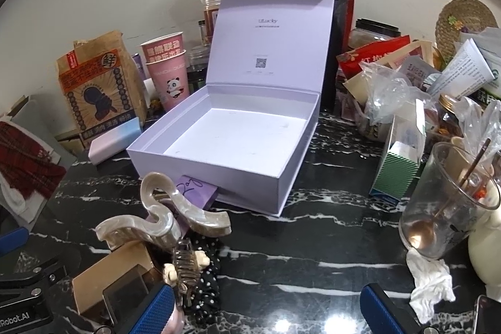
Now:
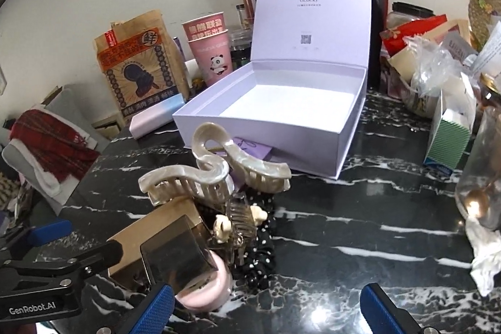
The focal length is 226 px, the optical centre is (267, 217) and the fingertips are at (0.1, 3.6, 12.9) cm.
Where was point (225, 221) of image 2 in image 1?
[172, 270]
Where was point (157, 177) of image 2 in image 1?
[111, 227]
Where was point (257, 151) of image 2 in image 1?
[202, 192]
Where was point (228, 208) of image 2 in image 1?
[174, 255]
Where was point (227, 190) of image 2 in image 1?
[173, 238]
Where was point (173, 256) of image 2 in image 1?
[131, 297]
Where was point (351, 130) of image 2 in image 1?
[297, 164]
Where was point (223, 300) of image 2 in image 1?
out of view
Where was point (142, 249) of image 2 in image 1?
[104, 293]
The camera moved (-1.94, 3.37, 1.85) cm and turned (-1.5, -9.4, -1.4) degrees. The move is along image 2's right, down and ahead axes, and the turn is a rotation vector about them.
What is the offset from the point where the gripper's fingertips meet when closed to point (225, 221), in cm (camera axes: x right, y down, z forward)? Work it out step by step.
In image 1: (172, 270)
Lens distortion: too large to triangulate
Depth ~ 15.9 cm
Right of the camera = (x - centre x) * depth / focal length = (225 - 267) * 15.9 / 226 = -3.0 cm
Down from the camera = (y - centre y) * depth / focal length = (221 - 217) * 15.9 / 226 = 0.3 cm
Offset = (right, down, depth) - fingertips = (-3.0, 0.3, 15.9) - (0.1, 3.6, 12.9) = (-3.1, -3.3, 3.0) cm
Between the fingers? no
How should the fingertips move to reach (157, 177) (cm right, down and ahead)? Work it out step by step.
In image 1: (111, 227)
Lens distortion: too large to triangulate
Depth ~ 16.6 cm
Right of the camera ~ -9.0 cm
Down from the camera ~ -3.3 cm
Offset = (right, down, depth) - fingertips = (-9.0, -3.3, 16.6) - (0.1, 3.6, 12.9) = (-9.1, -6.9, 3.7) cm
Between the fingers? no
